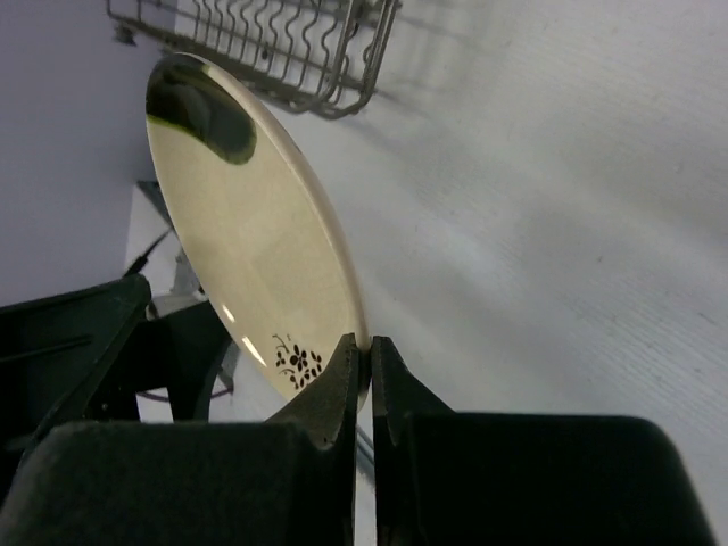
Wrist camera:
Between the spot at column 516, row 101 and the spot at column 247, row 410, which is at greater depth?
The spot at column 247, row 410.
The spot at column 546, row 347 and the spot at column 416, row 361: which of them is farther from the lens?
The spot at column 416, row 361.
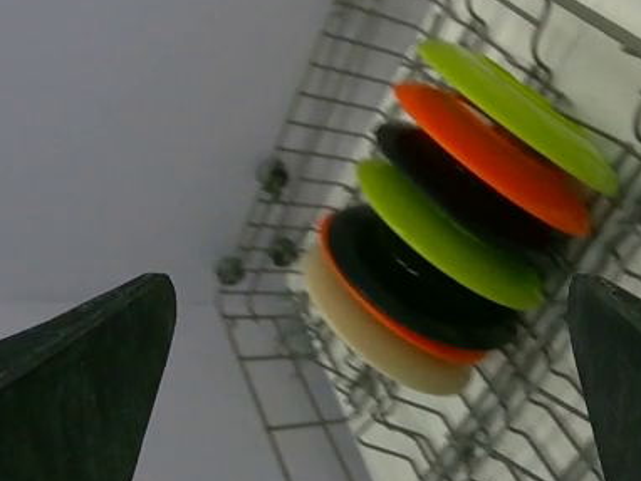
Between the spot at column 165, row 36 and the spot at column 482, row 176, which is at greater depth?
The spot at column 165, row 36.
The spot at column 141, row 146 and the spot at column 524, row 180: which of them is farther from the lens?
The spot at column 141, row 146.
